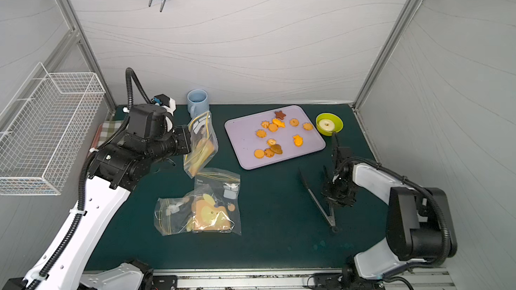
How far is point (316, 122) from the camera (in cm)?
112.1
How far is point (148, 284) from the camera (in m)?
0.664
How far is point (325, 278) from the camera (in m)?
0.769
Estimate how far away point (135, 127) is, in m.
0.486
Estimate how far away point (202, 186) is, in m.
0.917
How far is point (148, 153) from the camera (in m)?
0.510
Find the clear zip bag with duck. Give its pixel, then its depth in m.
(201, 210), 0.861 m
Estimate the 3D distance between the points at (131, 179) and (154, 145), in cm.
10.0
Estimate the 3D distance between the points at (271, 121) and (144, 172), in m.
0.794
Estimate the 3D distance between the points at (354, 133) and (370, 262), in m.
0.688
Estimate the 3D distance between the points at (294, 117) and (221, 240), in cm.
64.7
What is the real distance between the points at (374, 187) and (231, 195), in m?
0.477
